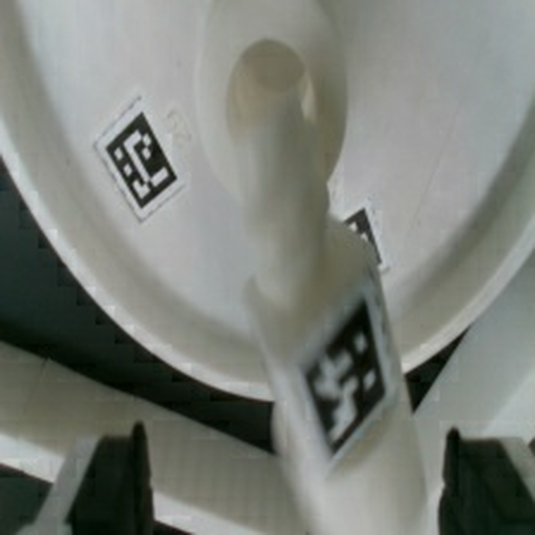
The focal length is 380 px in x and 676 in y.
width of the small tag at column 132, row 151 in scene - 22 mm
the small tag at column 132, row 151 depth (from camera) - 146 mm
